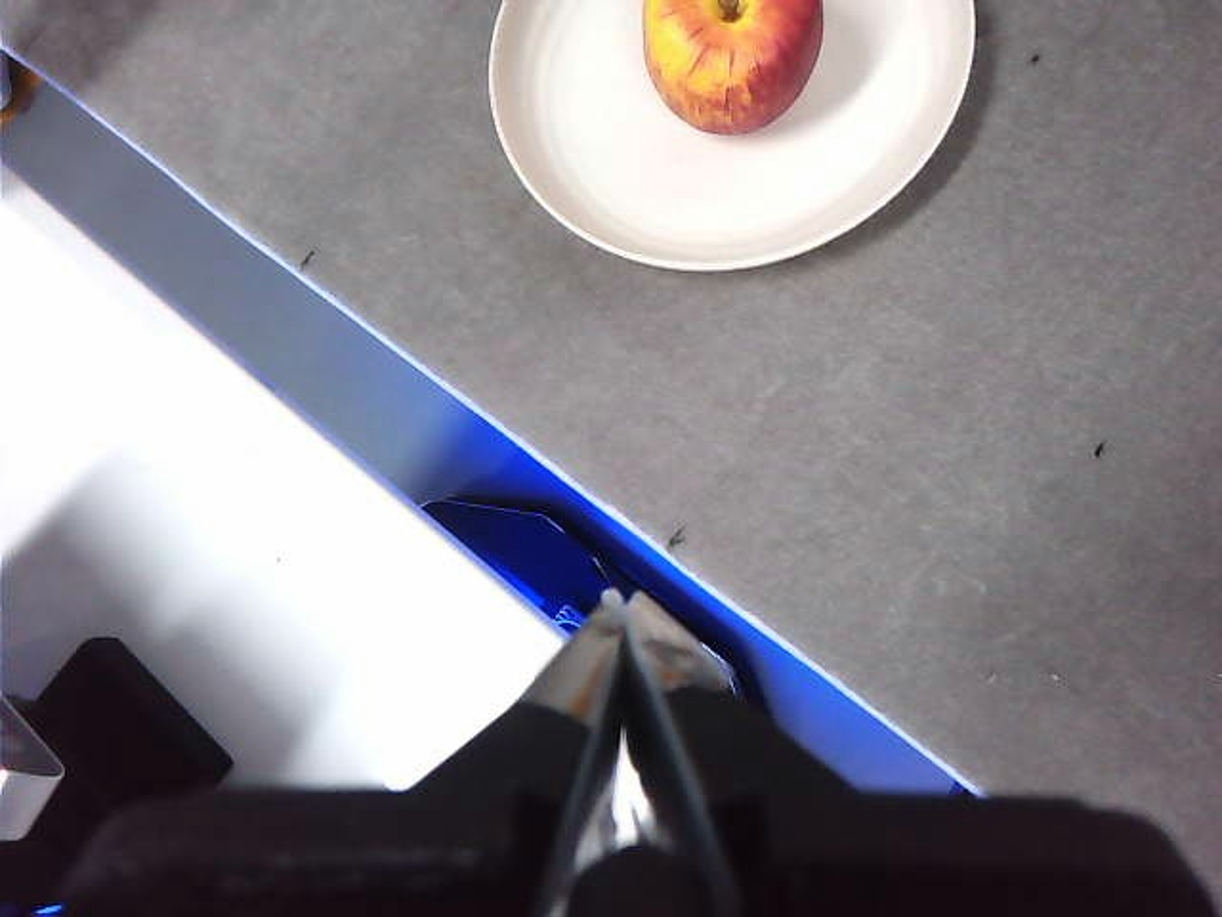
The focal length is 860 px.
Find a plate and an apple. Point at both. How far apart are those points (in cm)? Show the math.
Plate: pixel (632, 172), depth ≈ 37.9 cm
Apple: pixel (734, 56), depth ≈ 31.7 cm
Gap in the image plane ≈ 4.3 cm
Depth gap = 37.9 - 31.7 = 6.2 cm
Total distance = sqrt(gap in the image plane^2 + depth gap^2) = sqrt(4.3^2 + 6.2^2) = 7.5 cm
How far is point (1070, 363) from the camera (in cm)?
33.2
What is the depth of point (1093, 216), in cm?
34.1
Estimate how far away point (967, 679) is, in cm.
31.9
